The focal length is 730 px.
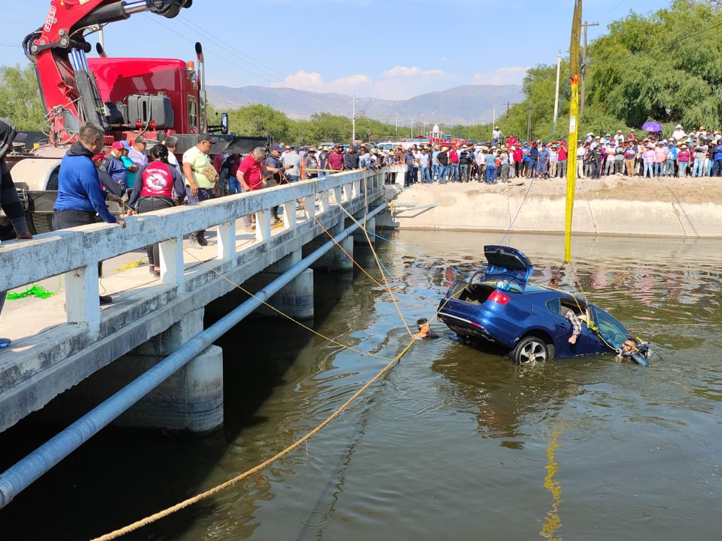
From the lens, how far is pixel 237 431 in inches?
307

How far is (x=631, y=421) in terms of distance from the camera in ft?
27.9

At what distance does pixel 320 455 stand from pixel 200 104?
10667 millimetres

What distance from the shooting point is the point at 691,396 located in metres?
9.45

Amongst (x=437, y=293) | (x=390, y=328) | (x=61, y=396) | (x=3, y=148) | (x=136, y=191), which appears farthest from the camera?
(x=437, y=293)

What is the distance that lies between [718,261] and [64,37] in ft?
60.2

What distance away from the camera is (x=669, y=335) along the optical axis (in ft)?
41.5

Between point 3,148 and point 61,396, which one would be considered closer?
point 3,148

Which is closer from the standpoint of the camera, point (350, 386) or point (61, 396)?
point (61, 396)

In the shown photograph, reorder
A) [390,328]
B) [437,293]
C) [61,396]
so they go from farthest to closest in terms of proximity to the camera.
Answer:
[437,293], [390,328], [61,396]

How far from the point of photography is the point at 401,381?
9.77 metres

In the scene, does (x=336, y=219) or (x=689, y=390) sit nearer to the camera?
(x=689, y=390)

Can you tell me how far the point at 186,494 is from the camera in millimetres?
6377

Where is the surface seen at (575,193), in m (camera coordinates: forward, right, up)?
(29.50, 8.66, 3.10)

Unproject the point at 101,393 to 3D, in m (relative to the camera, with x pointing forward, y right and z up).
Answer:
(7.00, -2.47, -1.17)

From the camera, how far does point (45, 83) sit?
12.9 metres

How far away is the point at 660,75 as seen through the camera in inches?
1589

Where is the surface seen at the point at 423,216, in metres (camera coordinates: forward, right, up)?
(29.37, 2.51, 2.17)

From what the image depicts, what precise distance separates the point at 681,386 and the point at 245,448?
6.05 meters

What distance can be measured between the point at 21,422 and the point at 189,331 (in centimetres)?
176

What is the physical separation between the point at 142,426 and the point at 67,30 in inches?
327

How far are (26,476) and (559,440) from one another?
549cm

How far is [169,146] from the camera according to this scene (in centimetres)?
1308
